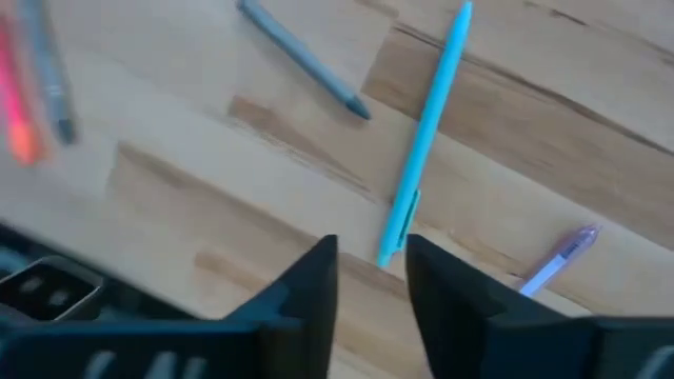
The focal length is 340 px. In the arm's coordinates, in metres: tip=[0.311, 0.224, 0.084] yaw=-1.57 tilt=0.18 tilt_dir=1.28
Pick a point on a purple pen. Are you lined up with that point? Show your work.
Purple pen: at (558, 259)
Where the gripper would land: (390, 175)
Error right in the image ≈ 0.099 m
Error up in the image ≈ -0.046 m
Image right, in the arm's axes = (cos(yaw), sin(yaw)) = (cos(-1.57), sin(-1.57)) = (0.001, -1.000)
Image up, in the arm's axes = (-sin(yaw), cos(yaw)) = (1.000, 0.001)
Move = error right × image right + error up × image up = 0.099 × (0.001, -1.000) + (-0.046) × (1.000, 0.001) = (-0.046, -0.099) m
Target = tip + move = (0.311, 0.224) + (-0.046, -0.099) = (0.265, 0.125) m
Length of the move = √((-0.046)² + (-0.099)²) = 0.109 m
Lined up (within 0.02 m)? 0.109 ≥ 0.02, so no
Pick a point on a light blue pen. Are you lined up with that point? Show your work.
Light blue pen: at (423, 135)
Where the gripper would land: (390, 175)
Error right in the image ≈ 0.017 m
Error up in the image ≈ 0.023 m
Image right, in the arm's axes = (cos(yaw), sin(yaw)) = (cos(-1.57), sin(-1.57)) = (0.001, -1.000)
Image up, in the arm's axes = (-sin(yaw), cos(yaw)) = (1.000, 0.001)
Move = error right × image right + error up × image up = 0.017 × (0.001, -1.000) + 0.023 × (1.000, 0.001) = (0.023, -0.017) m
Target = tip + move = (0.311, 0.224) + (0.023, -0.017) = (0.334, 0.207) m
Length of the move = √(0.023² + (-0.017)²) = 0.029 m
Lined up (within 0.02 m)? 0.029 ≥ 0.02, so no
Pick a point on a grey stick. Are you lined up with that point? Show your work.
Grey stick: at (303, 59)
Where the gripper would land: (390, 175)
Error right in the image ≈ -0.048 m
Error up in the image ≈ 0.062 m
Image right, in the arm's axes = (cos(yaw), sin(yaw)) = (cos(-1.57), sin(-1.57)) = (0.001, -1.000)
Image up, in the arm's axes = (-sin(yaw), cos(yaw)) = (1.000, 0.001)
Move = error right × image right + error up × image up = -0.048 × (0.001, -1.000) + 0.062 × (1.000, 0.001) = (0.062, 0.048) m
Target = tip + move = (0.311, 0.224) + (0.062, 0.048) = (0.373, 0.272) m
Length of the move = √(0.062² + 0.048²) = 0.078 m
Lined up (within 0.02 m)? 0.078 ≥ 0.02, so no
